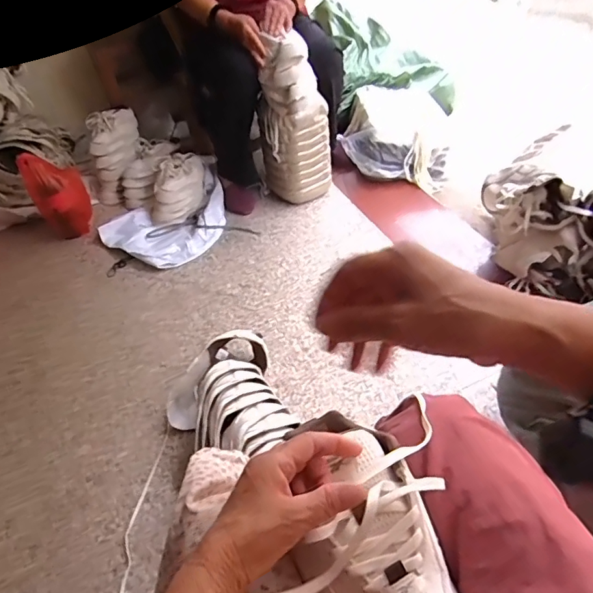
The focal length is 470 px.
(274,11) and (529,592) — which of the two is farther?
(274,11)

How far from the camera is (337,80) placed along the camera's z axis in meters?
1.38

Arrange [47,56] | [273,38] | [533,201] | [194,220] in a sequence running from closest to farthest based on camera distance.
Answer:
[533,201], [273,38], [194,220], [47,56]

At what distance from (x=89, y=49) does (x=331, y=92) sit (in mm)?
1214

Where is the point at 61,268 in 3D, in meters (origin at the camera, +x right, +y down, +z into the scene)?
(-0.703, -0.083, 1.420)

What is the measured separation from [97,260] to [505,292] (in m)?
1.36

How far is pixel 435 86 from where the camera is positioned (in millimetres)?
1776

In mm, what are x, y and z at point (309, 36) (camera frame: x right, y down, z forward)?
(36, -735, 1339)

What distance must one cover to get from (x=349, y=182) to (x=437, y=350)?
143.2cm

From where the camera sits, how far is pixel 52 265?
4.700 feet

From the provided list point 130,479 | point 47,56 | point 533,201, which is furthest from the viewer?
point 47,56

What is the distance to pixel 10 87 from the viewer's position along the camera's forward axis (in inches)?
60.80

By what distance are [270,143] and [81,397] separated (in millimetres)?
849

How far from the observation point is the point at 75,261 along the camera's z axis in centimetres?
143.6

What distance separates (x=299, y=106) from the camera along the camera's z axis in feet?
4.17

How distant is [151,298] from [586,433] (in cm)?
116.7

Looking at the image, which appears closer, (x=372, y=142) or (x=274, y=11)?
(x=274, y=11)

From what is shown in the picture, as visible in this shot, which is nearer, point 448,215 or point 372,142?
point 448,215

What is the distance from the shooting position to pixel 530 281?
1.09 m

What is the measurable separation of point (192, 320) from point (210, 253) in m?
0.27

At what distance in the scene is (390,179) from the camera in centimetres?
151.6

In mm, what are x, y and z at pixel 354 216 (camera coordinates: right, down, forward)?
(176, -241, 1437)

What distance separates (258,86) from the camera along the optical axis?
4.438 ft
